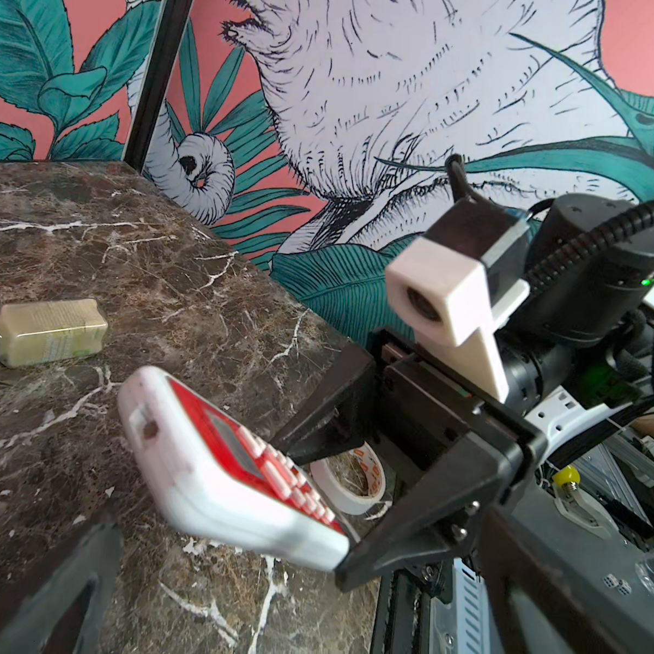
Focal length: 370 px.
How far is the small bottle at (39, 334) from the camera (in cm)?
32.1
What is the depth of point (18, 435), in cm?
29.9
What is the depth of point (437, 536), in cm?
17.3
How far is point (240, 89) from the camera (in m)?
0.689
